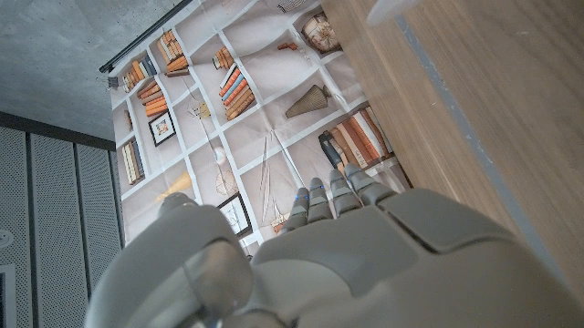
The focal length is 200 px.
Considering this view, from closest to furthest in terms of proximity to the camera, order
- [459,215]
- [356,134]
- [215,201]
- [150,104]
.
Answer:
[459,215] < [356,134] < [215,201] < [150,104]

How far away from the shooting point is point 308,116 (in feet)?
1.87

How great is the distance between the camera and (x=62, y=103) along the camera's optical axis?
108.8 cm

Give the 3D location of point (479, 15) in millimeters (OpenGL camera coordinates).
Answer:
(166, 122, -175)

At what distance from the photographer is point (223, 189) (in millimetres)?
594

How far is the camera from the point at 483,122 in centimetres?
21.5

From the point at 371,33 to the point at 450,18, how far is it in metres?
0.20

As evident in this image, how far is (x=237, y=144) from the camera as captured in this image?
0.61 m

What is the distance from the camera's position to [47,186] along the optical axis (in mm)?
1068

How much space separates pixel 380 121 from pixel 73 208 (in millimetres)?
1580

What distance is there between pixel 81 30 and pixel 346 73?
1095 mm

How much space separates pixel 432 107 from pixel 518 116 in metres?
0.12

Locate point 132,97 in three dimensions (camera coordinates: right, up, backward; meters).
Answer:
(-0.620, 0.266, -0.813)

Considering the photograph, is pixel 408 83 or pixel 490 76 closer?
pixel 490 76

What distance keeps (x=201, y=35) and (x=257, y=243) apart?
29.02 inches

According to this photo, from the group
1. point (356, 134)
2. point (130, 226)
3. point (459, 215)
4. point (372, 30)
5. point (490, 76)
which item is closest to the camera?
point (459, 215)

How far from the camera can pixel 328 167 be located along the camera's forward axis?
1.696ft

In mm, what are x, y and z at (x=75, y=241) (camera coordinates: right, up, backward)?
(-1132, -357, -1083)

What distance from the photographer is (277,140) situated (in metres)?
0.58

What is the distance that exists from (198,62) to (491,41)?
2.650ft

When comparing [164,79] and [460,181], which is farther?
[164,79]

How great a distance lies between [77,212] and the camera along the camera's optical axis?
1133 millimetres
